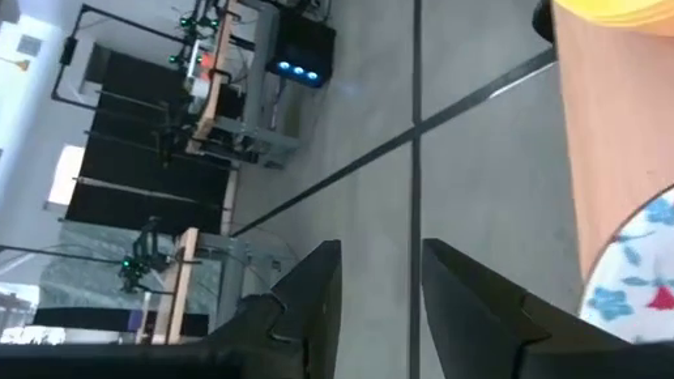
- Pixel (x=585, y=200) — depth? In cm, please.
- Roughly 23.8 cm.
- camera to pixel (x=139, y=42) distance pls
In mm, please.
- Roughly 3717 mm.
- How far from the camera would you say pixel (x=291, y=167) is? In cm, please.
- Roughly 359.7 cm.
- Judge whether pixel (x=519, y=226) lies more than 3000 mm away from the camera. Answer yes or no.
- No.
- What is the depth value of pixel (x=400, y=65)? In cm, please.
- Roughly 238.1 cm.
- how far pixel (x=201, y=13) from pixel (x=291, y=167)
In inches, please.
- Roughly 57.2 in.
